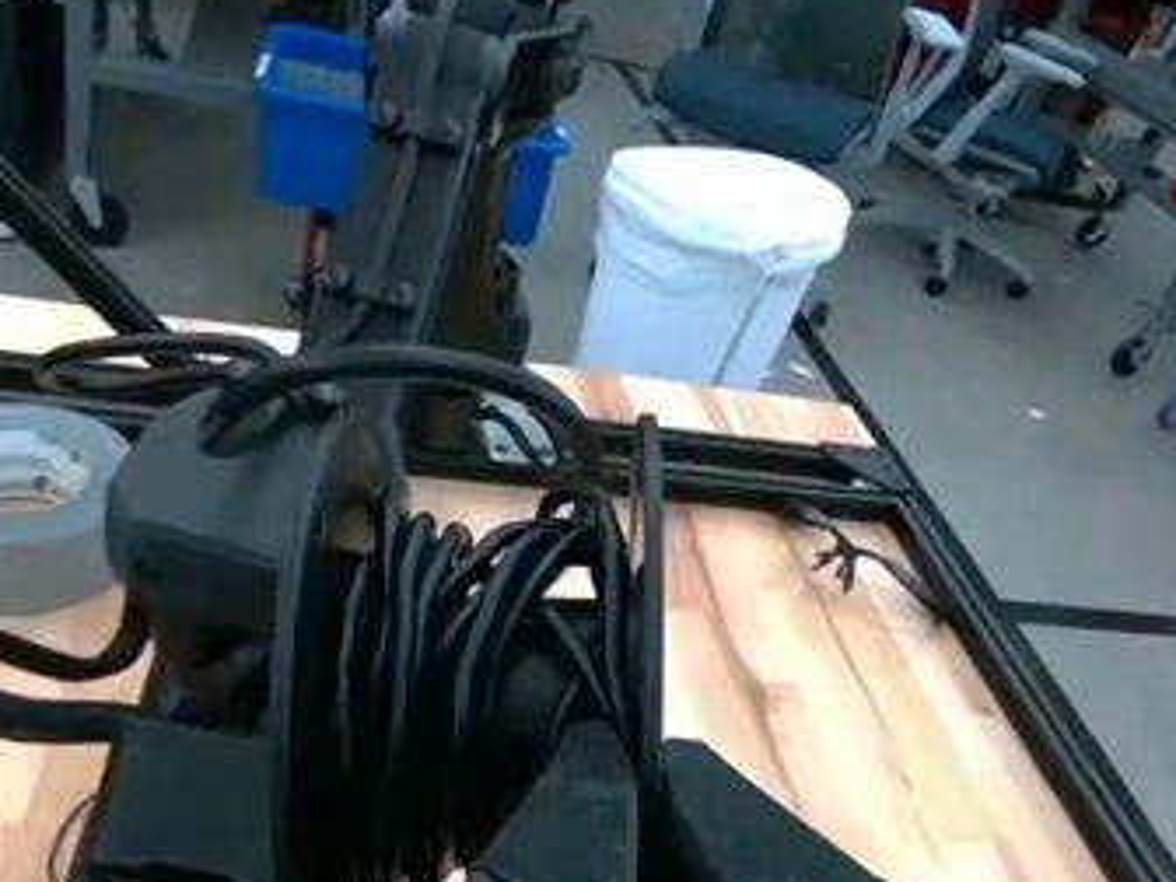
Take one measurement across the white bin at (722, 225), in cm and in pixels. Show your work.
Physical span ≈ 38.6 cm
Edge pixels: (596, 248), (810, 283)
Span in pixels = √((810 − 596)² + (283 − 248)²) = 217 px
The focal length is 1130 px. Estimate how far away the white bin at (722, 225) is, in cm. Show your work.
Distance = focal length × physical span / span in pixels = 1130 × 38.6 / 217 = 201.0 cm
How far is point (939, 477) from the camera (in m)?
2.65
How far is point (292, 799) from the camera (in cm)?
11.1
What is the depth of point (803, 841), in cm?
8.1
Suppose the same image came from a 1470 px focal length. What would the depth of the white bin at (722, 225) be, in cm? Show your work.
Distance = focal length × physical span / span in pixels = 1470 × 38.6 / 217 = 261.5 cm
